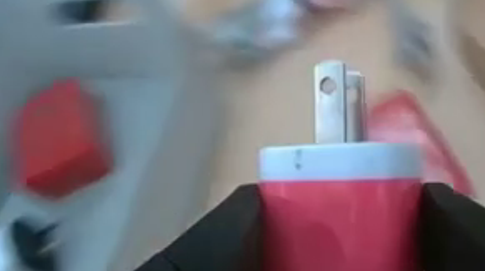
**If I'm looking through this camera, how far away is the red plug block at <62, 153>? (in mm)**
296

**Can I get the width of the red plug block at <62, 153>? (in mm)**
52

